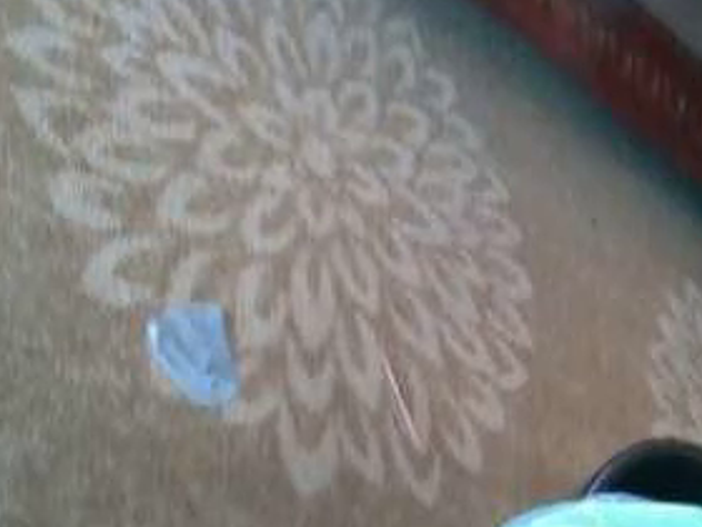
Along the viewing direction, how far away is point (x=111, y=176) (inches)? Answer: 21.5 inches.
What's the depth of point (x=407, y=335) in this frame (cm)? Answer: 62.9 centimetres.
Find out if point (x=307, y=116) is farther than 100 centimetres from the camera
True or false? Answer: False.
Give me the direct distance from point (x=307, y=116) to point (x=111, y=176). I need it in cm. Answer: 18.1 centimetres.
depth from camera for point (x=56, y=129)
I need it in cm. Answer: 54.0 centimetres.
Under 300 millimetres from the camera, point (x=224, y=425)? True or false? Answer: False.
